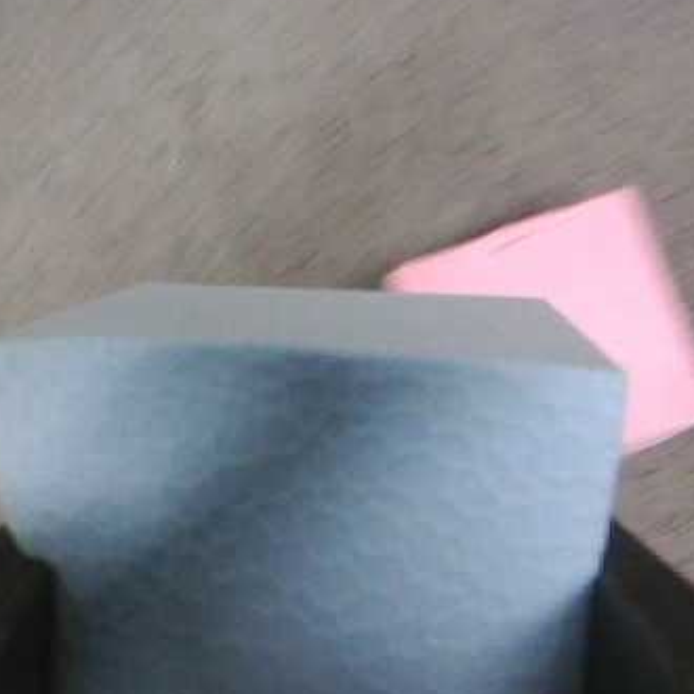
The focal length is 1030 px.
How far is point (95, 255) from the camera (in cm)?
33.9
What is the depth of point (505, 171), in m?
0.330
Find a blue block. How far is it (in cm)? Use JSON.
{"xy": [318, 507], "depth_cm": 9.3}
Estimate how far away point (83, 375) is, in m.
0.093
